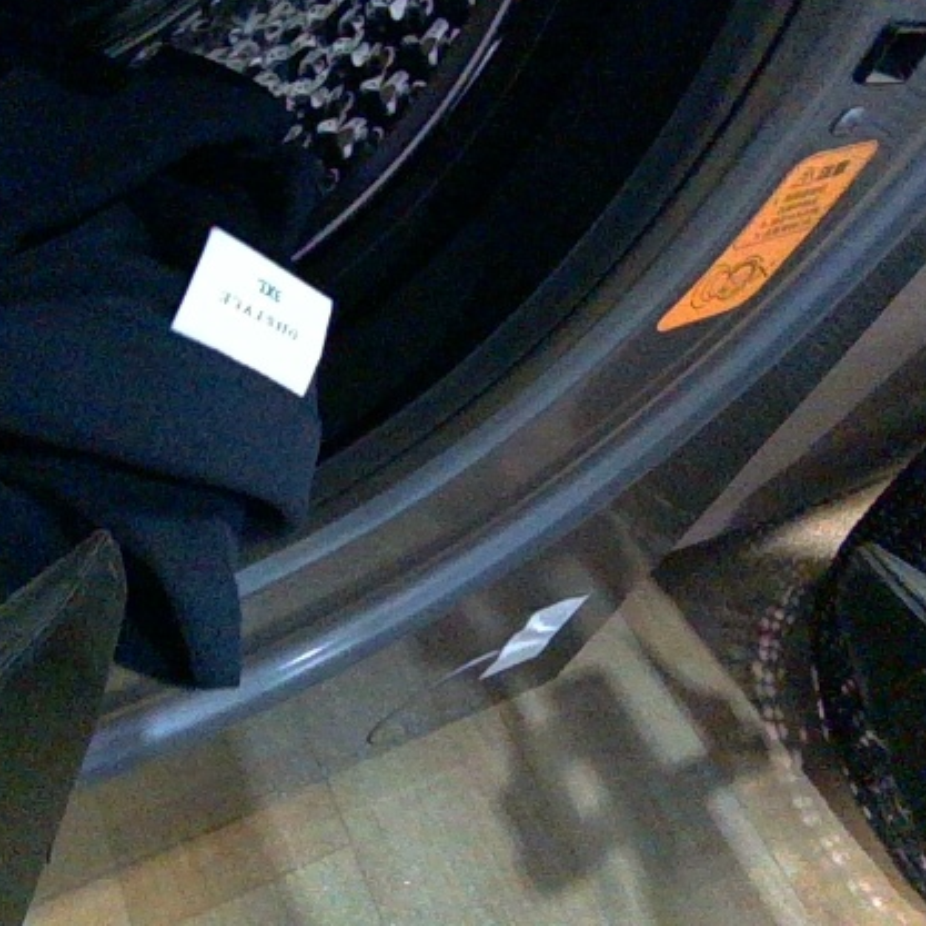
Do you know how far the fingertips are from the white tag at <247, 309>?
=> Estimated at 126 mm.
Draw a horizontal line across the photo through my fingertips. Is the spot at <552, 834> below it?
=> Yes.
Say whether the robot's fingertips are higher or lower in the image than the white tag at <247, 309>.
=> In the image, the robot's fingertips appear lower than the white tag at <247, 309>.
